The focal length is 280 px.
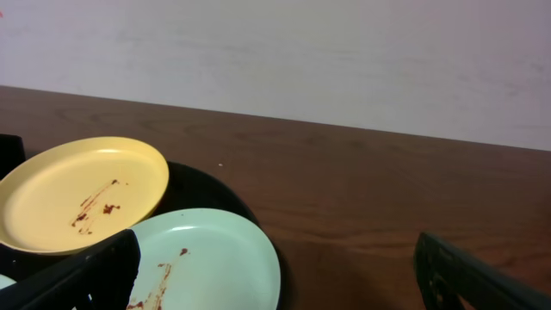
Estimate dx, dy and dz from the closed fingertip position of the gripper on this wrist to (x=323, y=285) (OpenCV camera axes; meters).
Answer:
(0.048, 0.090, 0.170)

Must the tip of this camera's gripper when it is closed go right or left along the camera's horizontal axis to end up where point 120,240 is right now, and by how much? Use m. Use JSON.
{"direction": "left", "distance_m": 0.047}

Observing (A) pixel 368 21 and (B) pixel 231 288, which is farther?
(A) pixel 368 21

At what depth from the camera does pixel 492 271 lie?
65 millimetres

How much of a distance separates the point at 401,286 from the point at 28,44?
84.3 cm

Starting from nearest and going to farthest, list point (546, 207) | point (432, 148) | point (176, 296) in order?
point (176, 296) → point (546, 207) → point (432, 148)

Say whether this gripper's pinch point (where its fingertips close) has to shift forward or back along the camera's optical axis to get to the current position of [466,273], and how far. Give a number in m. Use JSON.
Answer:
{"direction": "back", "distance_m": 0.025}

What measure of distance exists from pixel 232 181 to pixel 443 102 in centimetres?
46.3

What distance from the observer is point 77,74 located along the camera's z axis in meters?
0.641

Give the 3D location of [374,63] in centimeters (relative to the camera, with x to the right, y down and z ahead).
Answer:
(19.7, -17.6, 54.2)

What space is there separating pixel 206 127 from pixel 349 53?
0.308 metres

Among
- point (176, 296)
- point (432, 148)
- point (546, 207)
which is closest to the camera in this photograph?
point (176, 296)

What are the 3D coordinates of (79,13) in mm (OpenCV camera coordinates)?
(-395, -287, 565)

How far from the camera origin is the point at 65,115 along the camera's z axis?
49.9 cm

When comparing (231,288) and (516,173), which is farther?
(516,173)

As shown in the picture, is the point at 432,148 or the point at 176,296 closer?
the point at 176,296

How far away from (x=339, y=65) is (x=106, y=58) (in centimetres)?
50.4

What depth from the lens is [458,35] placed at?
49.8cm

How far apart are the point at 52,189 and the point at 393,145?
0.506 metres

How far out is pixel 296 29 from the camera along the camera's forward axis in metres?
0.528

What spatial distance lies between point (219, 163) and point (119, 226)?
0.161 meters

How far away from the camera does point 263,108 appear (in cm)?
62.3

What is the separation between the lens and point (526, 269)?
11.79 inches

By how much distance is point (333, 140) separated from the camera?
0.493m

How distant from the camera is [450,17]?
486mm

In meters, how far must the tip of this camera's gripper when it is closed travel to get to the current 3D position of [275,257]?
0.152

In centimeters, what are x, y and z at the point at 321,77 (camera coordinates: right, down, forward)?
(9.9, -15.7, 57.0)
